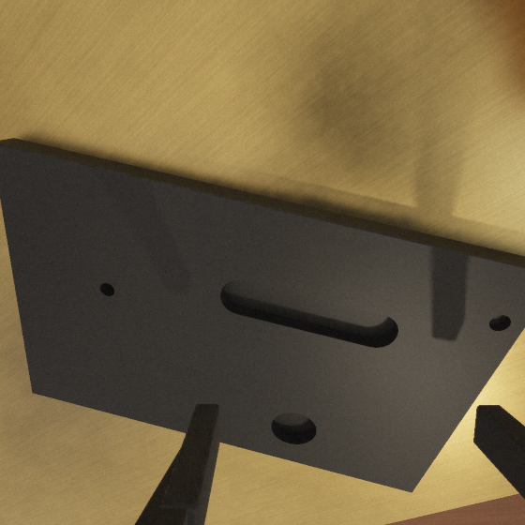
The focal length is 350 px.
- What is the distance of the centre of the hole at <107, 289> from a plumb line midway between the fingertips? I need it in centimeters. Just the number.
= 10.2
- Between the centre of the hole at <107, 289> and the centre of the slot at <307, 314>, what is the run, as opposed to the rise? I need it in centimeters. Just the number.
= 8.4
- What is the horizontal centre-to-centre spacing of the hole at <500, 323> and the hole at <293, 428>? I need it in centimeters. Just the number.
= 10.1
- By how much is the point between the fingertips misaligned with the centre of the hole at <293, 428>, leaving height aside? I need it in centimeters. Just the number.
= 4.9
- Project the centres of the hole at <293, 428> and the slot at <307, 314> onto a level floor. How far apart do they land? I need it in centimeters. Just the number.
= 6.7
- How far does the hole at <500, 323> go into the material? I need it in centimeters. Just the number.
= 0.4
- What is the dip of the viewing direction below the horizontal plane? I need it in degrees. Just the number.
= 62
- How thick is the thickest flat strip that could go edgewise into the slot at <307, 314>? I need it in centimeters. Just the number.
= 1.6
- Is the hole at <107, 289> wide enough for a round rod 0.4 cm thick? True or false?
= True.
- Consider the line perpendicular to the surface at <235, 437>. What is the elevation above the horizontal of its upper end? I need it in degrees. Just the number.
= 90
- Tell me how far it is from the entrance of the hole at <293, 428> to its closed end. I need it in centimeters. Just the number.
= 0.7
